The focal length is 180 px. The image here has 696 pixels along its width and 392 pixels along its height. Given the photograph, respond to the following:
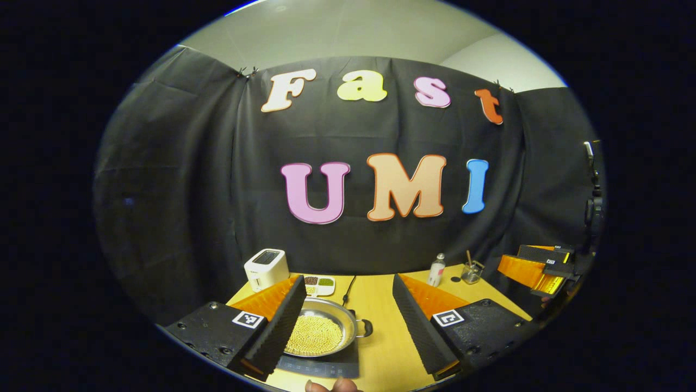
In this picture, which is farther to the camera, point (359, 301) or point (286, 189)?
point (286, 189)

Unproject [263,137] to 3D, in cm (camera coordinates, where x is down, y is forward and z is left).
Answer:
(-32.6, 69.6, 39.3)

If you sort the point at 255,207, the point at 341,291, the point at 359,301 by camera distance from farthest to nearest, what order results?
the point at 255,207 > the point at 341,291 > the point at 359,301

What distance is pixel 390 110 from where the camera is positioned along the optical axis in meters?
0.641

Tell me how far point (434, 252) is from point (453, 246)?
112 millimetres

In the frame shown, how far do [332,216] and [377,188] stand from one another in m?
0.228

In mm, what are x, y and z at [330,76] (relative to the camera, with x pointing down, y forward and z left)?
(-684, 649, 85)

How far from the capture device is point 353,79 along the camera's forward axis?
2.110 ft

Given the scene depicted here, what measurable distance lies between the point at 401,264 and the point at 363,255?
202 mm

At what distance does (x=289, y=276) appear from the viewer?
721mm

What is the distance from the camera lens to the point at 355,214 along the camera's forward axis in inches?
28.07

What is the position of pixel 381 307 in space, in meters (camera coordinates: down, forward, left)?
(0.463, 0.524, -0.125)

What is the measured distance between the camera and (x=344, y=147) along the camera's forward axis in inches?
26.63

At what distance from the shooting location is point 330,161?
68.9 cm

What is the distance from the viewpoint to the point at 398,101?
63.3 cm

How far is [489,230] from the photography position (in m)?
0.693

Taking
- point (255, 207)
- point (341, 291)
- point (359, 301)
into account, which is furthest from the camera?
point (255, 207)

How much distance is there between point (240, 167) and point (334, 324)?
83.6cm

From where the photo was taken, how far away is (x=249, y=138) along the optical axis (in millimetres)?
700

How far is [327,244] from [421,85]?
97.1 centimetres

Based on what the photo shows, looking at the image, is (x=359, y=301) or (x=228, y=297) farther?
(x=228, y=297)

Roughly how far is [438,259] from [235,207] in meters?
0.959
